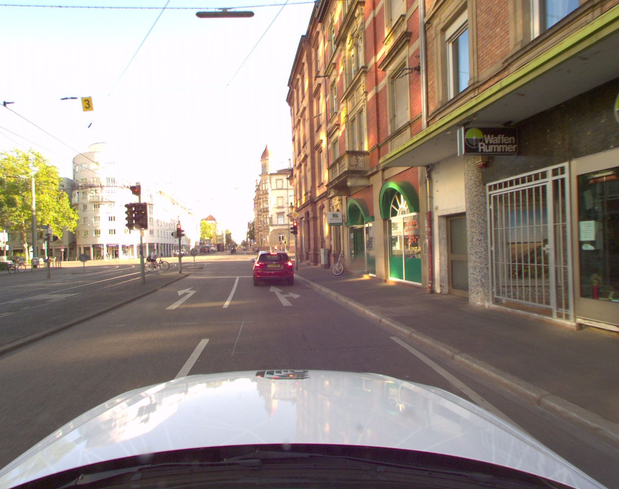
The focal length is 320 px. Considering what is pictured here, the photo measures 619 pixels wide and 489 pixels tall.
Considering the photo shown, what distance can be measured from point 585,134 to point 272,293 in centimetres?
851

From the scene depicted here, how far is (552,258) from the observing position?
5.96 m

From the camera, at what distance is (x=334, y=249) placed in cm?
1952

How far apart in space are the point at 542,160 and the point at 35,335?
30.6 ft

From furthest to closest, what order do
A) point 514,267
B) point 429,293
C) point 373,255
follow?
1. point 373,255
2. point 429,293
3. point 514,267

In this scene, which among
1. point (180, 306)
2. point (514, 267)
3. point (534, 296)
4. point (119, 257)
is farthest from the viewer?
point (119, 257)

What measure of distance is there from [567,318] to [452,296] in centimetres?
314

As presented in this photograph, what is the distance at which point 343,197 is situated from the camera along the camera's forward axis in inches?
680

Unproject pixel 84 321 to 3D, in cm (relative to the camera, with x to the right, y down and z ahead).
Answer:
(-483, 163, 643)

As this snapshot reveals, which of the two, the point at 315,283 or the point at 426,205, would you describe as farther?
the point at 315,283

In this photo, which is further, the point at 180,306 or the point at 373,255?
the point at 373,255

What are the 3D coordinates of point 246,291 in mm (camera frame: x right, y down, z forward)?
(-2312, 1689, 11464)

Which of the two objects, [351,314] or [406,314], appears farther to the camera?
[351,314]

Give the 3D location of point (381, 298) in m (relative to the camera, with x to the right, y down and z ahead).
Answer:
(1.90, 1.46, 8.99)

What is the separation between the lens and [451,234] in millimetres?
9487

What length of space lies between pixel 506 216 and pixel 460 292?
251 centimetres

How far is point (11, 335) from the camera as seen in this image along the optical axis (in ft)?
16.5

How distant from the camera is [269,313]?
297 inches

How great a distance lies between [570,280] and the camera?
5.70 metres

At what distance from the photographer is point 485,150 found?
6.42 m

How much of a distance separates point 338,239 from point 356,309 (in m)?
11.5

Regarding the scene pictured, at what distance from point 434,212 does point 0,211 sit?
3672 centimetres

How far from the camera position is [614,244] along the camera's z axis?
299 inches
